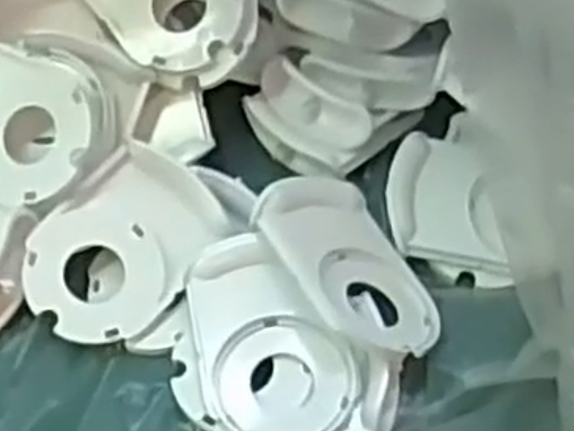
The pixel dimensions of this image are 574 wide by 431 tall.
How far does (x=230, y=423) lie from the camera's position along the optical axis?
380 mm

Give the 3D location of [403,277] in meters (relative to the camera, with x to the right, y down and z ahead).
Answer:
(0.046, 0.025, 0.418)

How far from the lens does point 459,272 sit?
16.83 inches

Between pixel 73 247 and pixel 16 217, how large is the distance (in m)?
0.024

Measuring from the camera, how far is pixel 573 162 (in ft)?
1.100

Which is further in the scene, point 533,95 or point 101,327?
point 101,327

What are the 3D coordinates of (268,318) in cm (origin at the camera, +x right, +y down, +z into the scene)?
(-0.7, 3.9, 40.1)

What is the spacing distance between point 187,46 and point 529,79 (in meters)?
0.156

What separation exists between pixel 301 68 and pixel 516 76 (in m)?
0.134

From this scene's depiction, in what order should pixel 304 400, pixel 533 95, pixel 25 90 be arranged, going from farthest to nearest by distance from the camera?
pixel 25 90
pixel 304 400
pixel 533 95

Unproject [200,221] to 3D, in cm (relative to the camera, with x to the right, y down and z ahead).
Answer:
(-3.4, 0.2, 42.0)

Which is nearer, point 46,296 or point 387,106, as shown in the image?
point 46,296

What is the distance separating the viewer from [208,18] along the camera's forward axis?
44.0 cm

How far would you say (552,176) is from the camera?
34.7 cm

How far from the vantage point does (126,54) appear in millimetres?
445

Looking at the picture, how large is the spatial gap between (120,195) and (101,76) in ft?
0.178

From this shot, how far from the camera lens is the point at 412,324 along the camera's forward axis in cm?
40.3

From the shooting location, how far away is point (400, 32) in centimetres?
44.5

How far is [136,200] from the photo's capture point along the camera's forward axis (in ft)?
1.391

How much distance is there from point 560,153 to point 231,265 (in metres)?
0.133

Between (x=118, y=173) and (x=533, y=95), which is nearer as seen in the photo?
(x=533, y=95)

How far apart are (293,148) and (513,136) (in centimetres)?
12.0

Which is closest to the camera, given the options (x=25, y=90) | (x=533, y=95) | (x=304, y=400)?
(x=533, y=95)
